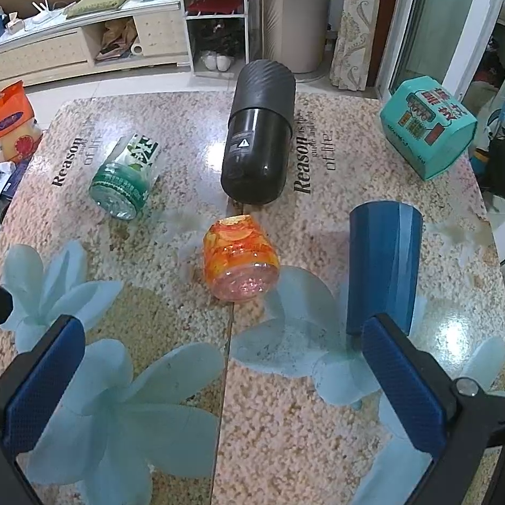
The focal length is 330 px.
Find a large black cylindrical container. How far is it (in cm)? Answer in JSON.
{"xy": [259, 141], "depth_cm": 31.8}
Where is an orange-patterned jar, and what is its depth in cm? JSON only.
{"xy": [240, 257], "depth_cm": 26.3}
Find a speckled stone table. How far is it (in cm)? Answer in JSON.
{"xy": [276, 448], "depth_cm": 23.6}
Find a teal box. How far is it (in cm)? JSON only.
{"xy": [427, 133], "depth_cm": 30.7}
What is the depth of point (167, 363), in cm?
28.3
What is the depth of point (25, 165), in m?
0.783
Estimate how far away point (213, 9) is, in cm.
138.2
